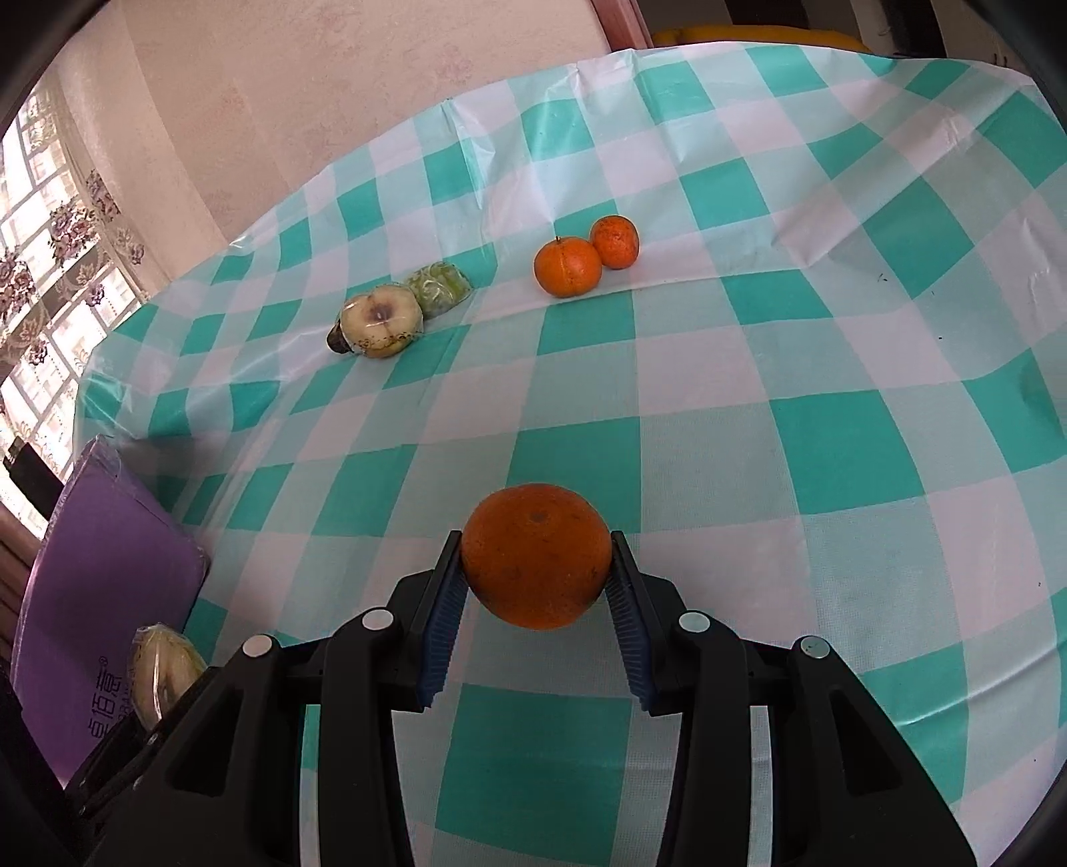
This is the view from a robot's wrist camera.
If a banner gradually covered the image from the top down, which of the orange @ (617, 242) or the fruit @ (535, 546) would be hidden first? the orange
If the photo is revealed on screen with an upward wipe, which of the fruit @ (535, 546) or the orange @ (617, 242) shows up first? the fruit
